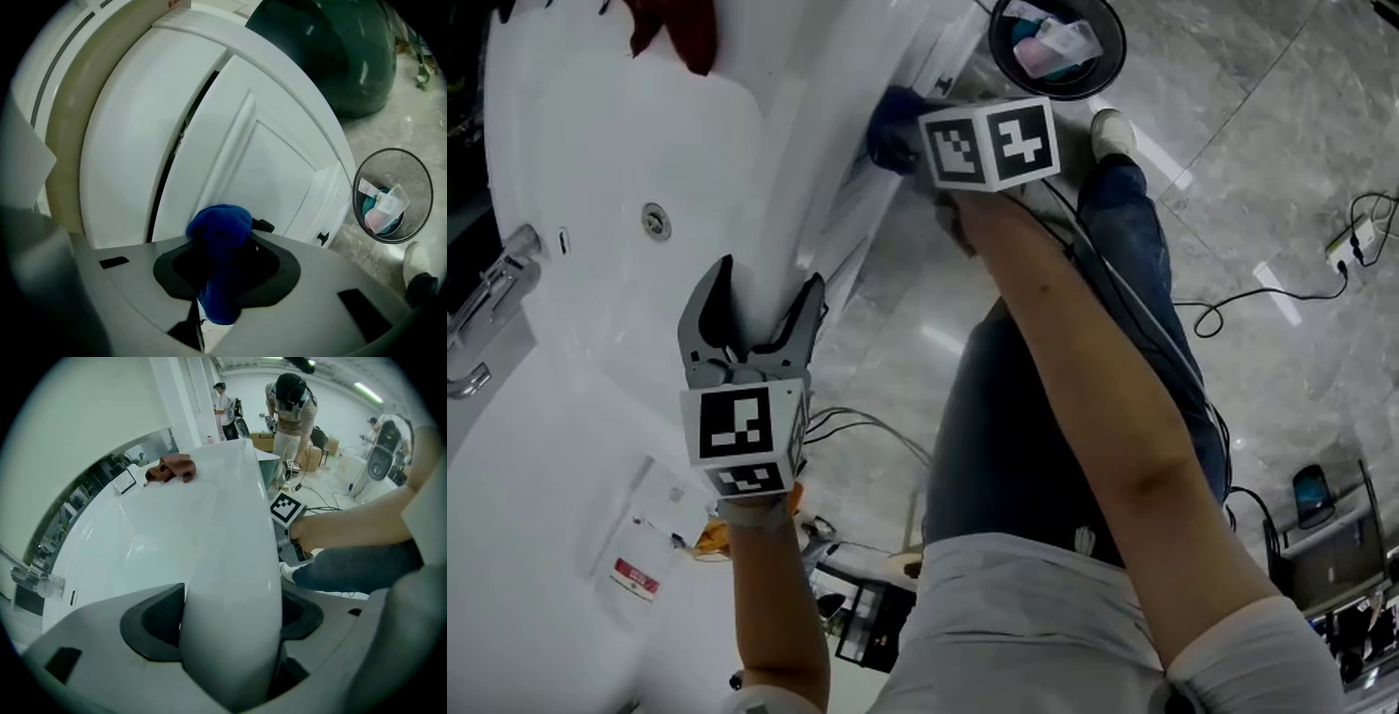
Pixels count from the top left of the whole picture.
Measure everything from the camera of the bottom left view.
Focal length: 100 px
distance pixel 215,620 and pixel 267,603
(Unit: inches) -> 1.6 inches
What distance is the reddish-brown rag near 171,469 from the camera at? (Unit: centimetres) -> 18.4 centimetres
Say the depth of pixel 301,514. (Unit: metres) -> 0.181 metres
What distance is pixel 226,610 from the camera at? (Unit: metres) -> 0.071 metres
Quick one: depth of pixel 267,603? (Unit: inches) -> 2.6 inches
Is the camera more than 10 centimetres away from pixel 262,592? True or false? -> false
